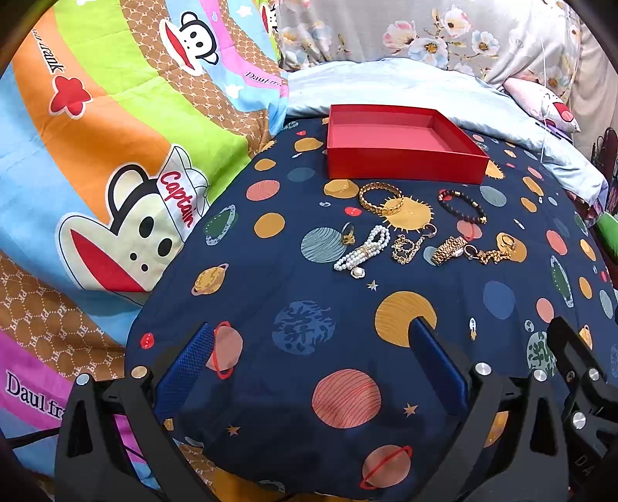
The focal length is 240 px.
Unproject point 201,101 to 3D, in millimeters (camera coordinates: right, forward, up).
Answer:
(-202, 347, 280)

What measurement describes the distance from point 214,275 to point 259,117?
0.40m

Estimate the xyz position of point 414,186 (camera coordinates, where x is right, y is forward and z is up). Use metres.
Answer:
(0.145, 0.296, 0.088)

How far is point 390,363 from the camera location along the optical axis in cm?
16.0

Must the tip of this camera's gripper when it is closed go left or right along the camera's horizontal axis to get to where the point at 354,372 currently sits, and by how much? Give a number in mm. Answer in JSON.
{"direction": "right", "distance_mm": 34}

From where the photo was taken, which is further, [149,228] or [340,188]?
[340,188]

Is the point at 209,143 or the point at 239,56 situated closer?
the point at 209,143

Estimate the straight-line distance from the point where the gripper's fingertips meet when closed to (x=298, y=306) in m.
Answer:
0.07

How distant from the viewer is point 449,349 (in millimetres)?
78

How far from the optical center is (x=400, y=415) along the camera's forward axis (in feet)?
0.43

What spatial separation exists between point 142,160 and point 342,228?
25.9 centimetres

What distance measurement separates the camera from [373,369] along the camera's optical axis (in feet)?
0.52

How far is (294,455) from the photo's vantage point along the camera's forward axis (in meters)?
0.12

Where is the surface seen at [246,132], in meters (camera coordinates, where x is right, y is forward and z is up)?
(-0.119, 0.401, 0.225)

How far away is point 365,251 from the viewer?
8.61 inches

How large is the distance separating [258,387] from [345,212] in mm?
207

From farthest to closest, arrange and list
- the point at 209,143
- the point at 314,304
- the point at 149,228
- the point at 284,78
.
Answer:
the point at 284,78 > the point at 209,143 > the point at 149,228 > the point at 314,304

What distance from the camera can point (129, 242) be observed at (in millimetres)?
220

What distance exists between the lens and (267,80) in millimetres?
555

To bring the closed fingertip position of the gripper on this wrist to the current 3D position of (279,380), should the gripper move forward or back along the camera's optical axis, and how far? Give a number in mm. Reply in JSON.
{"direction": "forward", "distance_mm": 29}

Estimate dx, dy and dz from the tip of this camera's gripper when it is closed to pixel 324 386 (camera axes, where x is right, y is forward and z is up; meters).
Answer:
(0.012, 0.024, -0.065)

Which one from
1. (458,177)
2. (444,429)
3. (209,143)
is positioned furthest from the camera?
(209,143)

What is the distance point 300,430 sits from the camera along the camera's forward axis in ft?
0.44

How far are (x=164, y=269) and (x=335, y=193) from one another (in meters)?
0.24

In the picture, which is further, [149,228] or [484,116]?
[484,116]

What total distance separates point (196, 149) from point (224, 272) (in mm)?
187

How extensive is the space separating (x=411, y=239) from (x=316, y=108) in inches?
16.60
